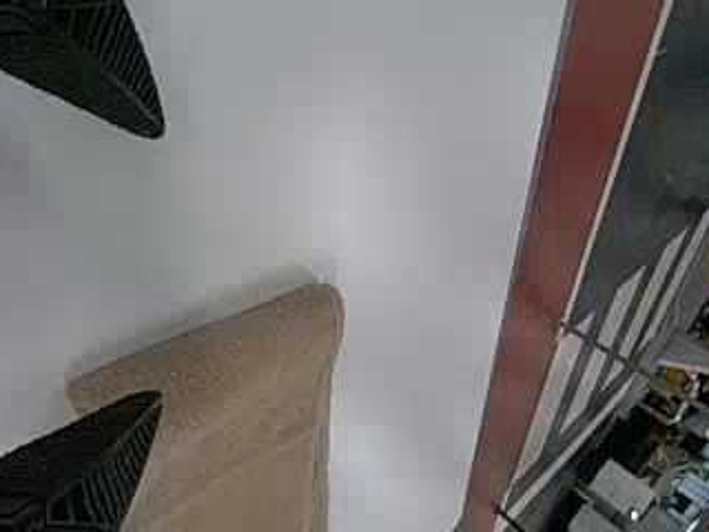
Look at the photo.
What's the depth to point 67,138?
20.1cm

Point 306,335 is how far from the camera?
33.7cm

Tell me the distance between the camera and point 306,41.
25.2cm

Of the two, point 568,475 and point 430,49, which one is farther back?
point 568,475

Point 557,249 vs point 368,178: is the first one farther from the camera?
yep

What distance separates point 306,41 from point 368,178?
10.4cm

Compute the norm of the vector from point 67,138 to point 568,475.
833.1cm

